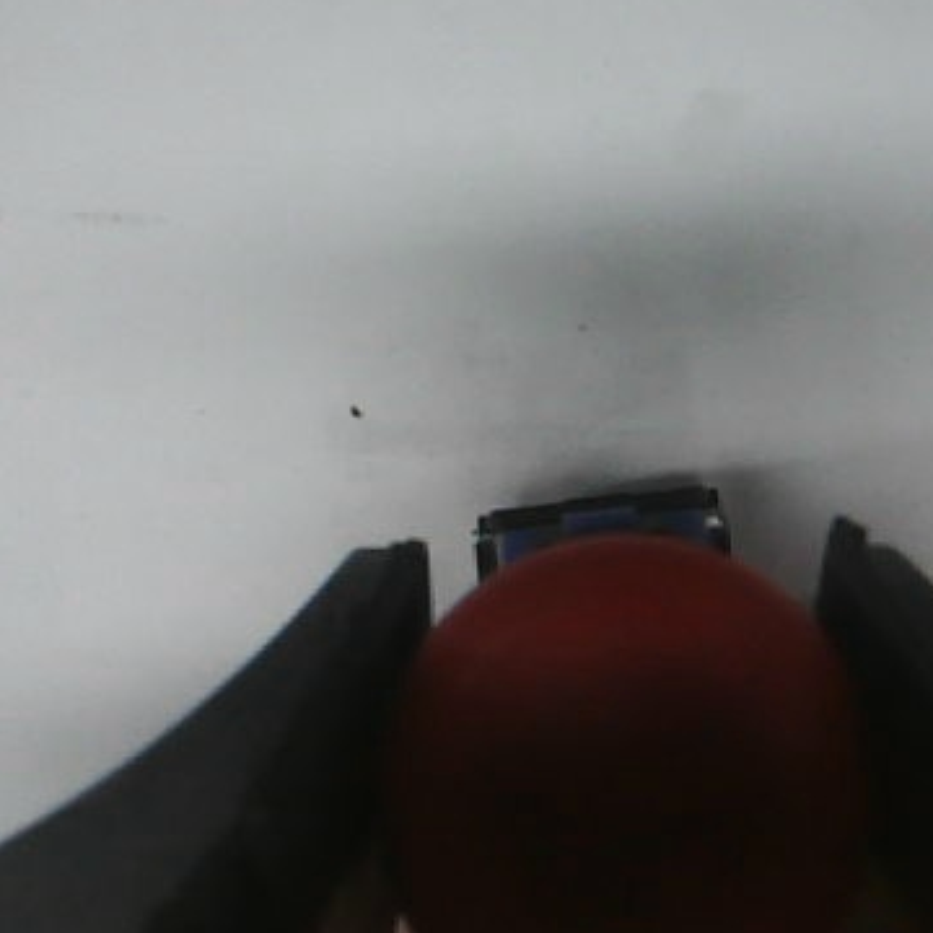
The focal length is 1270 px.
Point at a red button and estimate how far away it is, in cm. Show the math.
Pixel: (625, 804)
Endpoints: (392, 750), (853, 750)
Span in the image = 853 - 392 = 461 px
True span ≈ 3.6 cm
Depth = focal length * true span / span in the image = 1270 * 3.6 / 461 = 9.9 cm
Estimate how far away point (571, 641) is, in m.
0.097
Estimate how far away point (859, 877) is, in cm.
9.9
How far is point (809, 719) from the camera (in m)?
0.097
